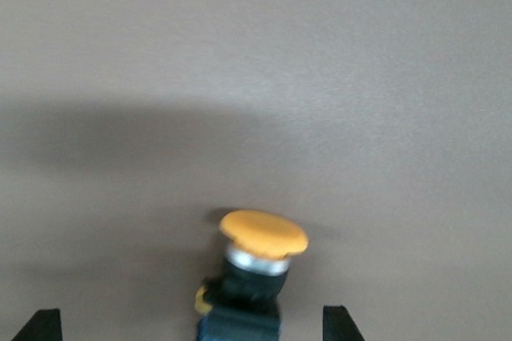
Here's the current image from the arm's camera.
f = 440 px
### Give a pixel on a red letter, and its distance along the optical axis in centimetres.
not in frame

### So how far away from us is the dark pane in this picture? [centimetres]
not found

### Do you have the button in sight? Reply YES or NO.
YES

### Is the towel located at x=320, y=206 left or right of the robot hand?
no towel in this image

